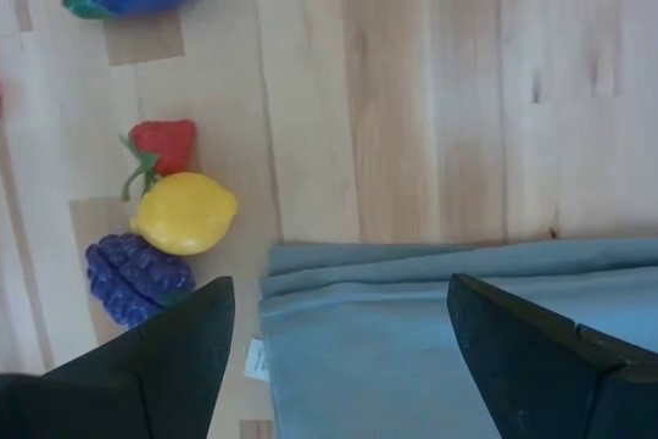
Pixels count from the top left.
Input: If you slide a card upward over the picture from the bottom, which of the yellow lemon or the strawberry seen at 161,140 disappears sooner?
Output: the yellow lemon
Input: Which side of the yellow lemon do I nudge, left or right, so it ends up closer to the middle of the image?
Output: left
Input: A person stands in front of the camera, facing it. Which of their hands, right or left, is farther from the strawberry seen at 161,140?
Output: left
